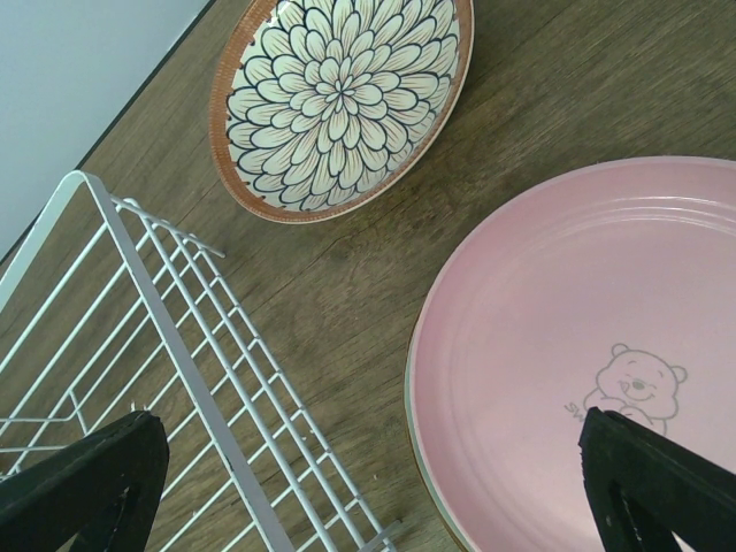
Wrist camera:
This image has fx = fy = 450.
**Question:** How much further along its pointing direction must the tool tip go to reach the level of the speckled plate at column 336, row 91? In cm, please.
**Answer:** 27.6 cm

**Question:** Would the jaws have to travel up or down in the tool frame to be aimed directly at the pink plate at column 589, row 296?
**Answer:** down

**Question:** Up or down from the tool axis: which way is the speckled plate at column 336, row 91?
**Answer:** up

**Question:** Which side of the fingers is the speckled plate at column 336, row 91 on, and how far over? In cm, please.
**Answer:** 2.6 cm to the left

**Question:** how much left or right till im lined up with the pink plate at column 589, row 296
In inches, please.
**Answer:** 4.0 in to the right

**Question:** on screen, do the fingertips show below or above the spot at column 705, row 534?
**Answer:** above

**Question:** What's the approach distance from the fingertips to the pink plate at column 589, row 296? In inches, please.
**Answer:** 4.6 in

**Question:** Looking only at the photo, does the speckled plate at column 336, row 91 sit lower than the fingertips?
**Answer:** no

